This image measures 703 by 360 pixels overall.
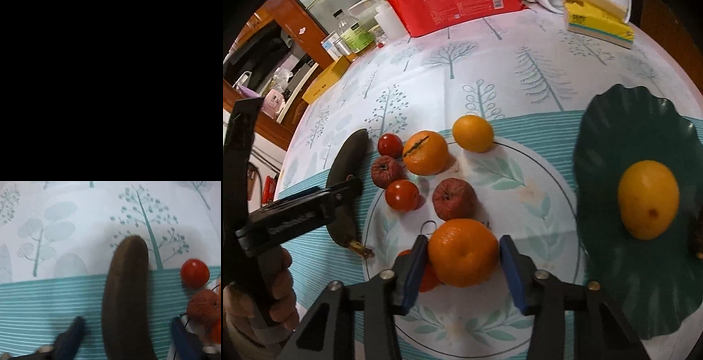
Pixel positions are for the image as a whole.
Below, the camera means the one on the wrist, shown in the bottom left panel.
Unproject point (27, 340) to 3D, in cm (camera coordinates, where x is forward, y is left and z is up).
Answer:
(12.0, 8.3, -6.6)

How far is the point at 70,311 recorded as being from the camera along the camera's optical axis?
0.13 metres

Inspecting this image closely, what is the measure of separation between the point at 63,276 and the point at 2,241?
4.58 inches

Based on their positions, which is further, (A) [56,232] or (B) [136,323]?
(A) [56,232]

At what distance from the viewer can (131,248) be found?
4.66 inches

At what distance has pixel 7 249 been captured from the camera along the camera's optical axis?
0.16 meters

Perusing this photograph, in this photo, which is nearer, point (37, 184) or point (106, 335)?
point (106, 335)

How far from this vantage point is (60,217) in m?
0.17

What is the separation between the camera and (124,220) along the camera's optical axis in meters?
0.16

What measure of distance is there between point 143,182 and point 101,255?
13.3 centimetres

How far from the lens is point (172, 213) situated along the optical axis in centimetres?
16.5

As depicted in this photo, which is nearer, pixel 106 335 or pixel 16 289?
pixel 106 335

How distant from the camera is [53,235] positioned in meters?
0.16

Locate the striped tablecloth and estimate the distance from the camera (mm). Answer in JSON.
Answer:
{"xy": [16, 306], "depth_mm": 134}

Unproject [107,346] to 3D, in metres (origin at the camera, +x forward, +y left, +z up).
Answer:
(0.091, 0.003, -0.050)

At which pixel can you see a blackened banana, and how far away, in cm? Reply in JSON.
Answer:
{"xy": [127, 320], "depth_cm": 9.4}

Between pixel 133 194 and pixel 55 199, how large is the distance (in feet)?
0.35

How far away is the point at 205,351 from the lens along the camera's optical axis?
0.07 m

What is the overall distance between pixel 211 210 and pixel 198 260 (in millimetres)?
111
